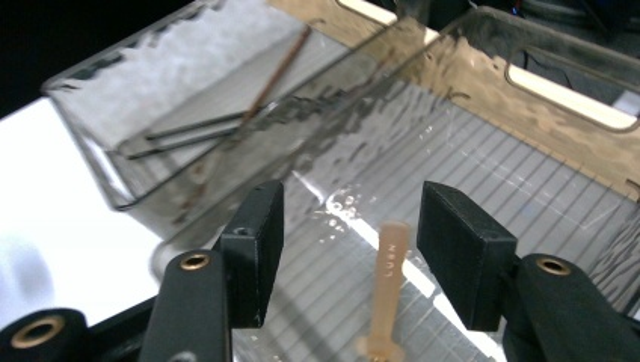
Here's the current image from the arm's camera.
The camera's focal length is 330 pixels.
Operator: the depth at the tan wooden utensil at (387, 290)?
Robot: ~20 cm
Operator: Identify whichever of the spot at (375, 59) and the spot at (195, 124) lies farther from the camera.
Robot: The spot at (195, 124)
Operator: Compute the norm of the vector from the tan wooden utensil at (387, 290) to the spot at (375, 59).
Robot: ~16 cm
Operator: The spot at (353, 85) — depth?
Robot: ~24 cm
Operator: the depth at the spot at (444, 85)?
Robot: ~26 cm
